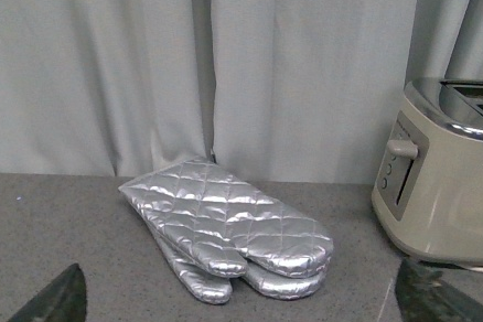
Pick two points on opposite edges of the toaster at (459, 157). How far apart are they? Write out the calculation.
Physical span ≈ 22.6 cm
Endpoints: (459, 81), (459, 264)
Span in pixels = 264 − 81 = 183 px
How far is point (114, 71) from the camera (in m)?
0.608
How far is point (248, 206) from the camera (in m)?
0.567
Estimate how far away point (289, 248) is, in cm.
48.0
